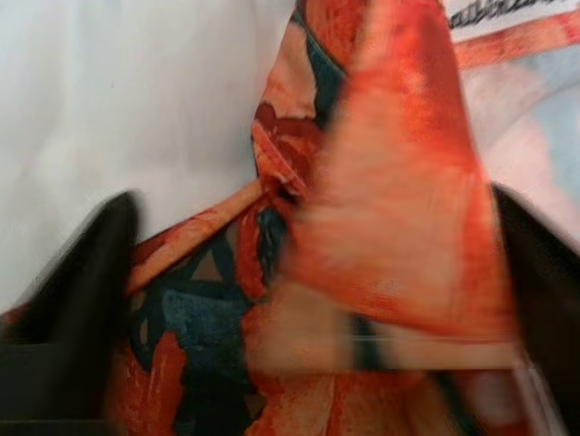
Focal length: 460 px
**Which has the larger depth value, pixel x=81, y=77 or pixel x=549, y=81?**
pixel x=549, y=81

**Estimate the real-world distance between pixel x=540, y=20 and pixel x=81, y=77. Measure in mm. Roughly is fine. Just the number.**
151

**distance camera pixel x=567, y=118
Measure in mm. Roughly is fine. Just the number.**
178

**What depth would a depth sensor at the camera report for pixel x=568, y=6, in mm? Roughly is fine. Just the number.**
160

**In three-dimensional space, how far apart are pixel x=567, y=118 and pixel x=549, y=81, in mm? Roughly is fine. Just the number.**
16

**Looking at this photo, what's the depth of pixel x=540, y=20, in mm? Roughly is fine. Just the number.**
161

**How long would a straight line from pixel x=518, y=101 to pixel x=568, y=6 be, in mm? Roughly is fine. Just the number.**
33

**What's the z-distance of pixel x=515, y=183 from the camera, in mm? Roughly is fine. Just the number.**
168

